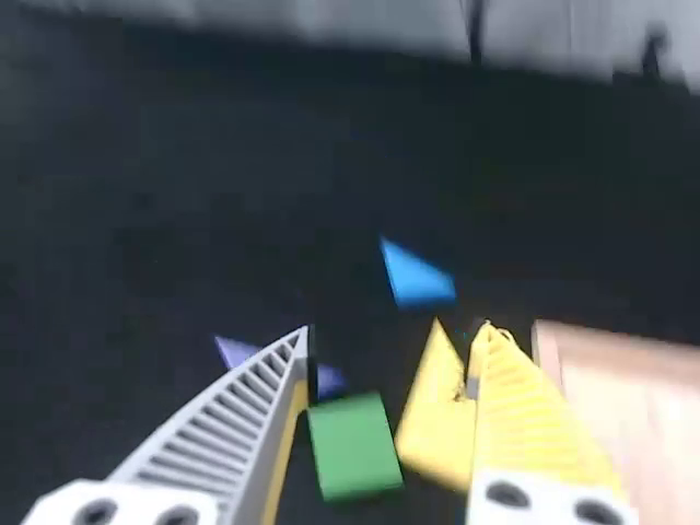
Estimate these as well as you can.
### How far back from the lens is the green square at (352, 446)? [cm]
I'd estimate 22.5 cm.

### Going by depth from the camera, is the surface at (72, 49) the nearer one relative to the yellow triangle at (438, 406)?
no

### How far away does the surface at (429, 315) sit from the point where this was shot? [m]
Approximately 0.285 m.

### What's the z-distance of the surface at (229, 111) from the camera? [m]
0.408 m, roughly.

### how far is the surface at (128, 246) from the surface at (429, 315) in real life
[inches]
My estimate is 7.5 in.

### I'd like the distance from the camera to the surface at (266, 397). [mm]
101 mm or so.

